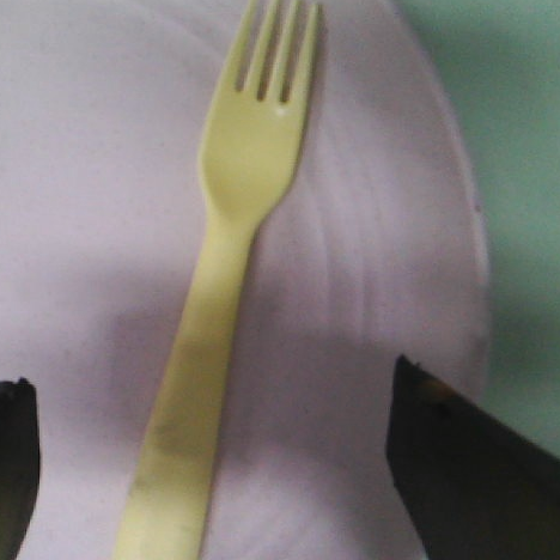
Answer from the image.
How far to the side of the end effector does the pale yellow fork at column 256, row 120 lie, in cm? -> right by 1.2
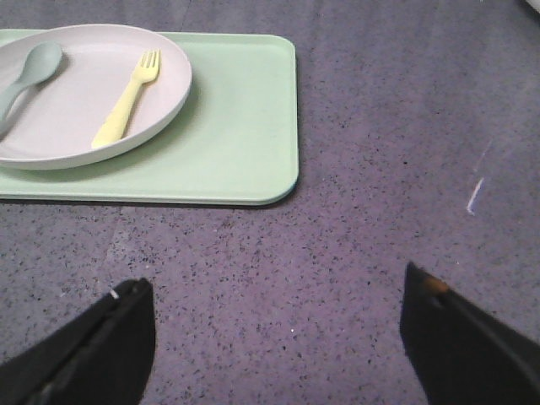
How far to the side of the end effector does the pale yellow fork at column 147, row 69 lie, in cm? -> left by 13.6
